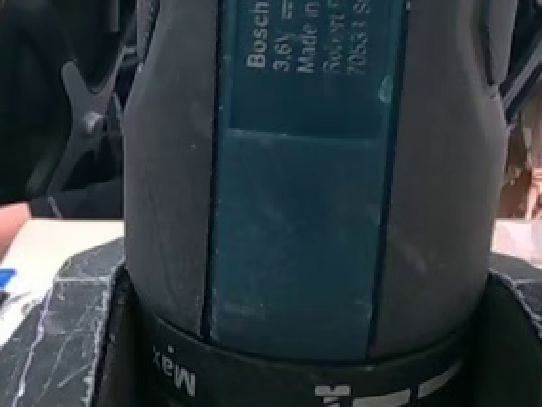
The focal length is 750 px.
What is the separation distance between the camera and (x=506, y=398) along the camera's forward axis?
75 mm

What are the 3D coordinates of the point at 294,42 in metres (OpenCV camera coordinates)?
(0.002, -0.013, 0.061)

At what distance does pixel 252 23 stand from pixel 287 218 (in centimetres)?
1.7

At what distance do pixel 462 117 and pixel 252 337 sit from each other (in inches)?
1.05

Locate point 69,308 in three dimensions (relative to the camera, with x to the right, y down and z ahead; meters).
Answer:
(-0.019, 0.010, 0.071)

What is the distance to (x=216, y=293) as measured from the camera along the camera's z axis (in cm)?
6.8

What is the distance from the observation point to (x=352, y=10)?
0.197ft

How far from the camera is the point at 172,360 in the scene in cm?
7.3

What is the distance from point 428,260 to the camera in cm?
6.9

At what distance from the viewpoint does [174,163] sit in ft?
0.217

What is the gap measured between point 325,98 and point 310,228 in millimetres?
11

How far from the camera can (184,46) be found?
0.063 metres

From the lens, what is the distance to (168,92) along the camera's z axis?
65 mm

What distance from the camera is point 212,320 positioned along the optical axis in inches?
2.73

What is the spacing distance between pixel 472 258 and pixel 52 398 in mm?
40

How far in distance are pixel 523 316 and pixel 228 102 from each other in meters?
0.035

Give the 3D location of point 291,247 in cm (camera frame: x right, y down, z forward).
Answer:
(0.2, 0.4, 6.5)

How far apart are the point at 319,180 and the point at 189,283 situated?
0.016m
